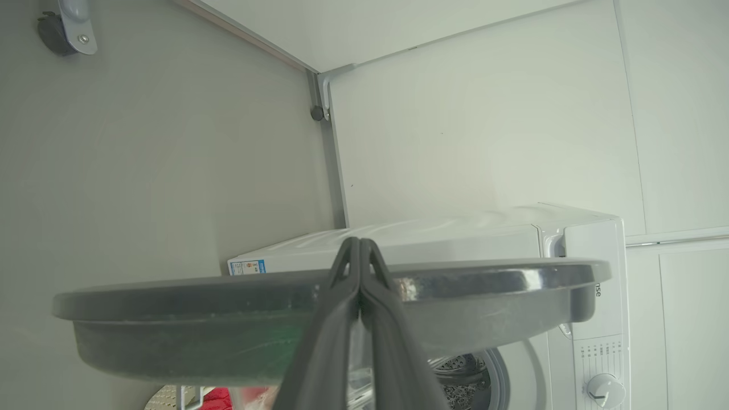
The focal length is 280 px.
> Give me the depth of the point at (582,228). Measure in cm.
Roughly 36.0 centimetres from the viewpoint.
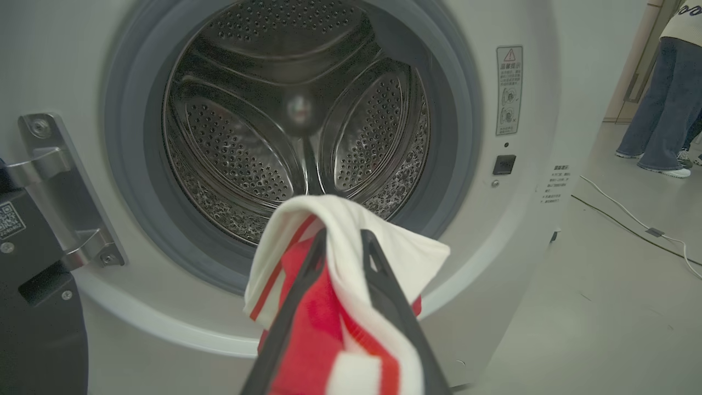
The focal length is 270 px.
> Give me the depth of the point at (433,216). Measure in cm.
Roughly 28.4 centimetres from the viewpoint.
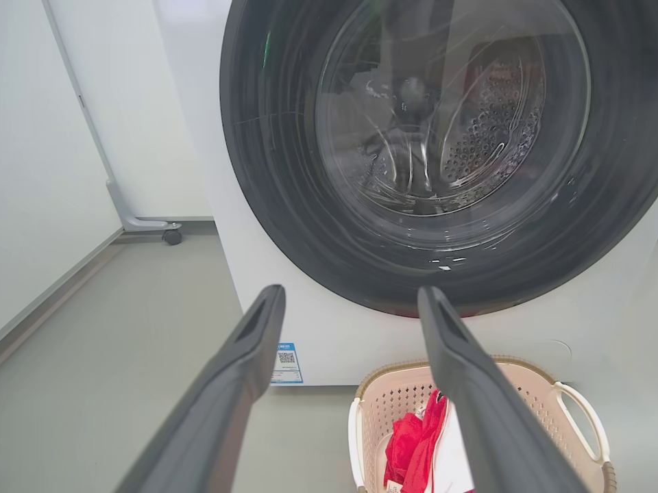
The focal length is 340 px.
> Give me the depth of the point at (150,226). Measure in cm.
Roughly 112.8 centimetres from the viewpoint.
